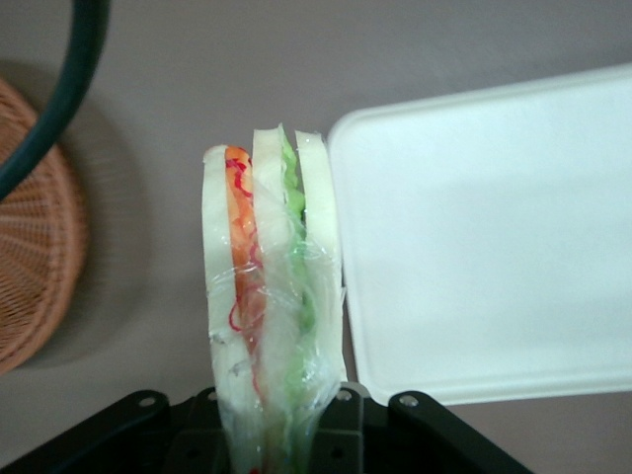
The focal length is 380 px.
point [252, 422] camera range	100 mm
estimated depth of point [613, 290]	324 mm
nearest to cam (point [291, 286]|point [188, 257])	point [291, 286]
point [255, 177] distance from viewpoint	122 mm
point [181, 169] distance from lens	345 mm
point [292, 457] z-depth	87 mm
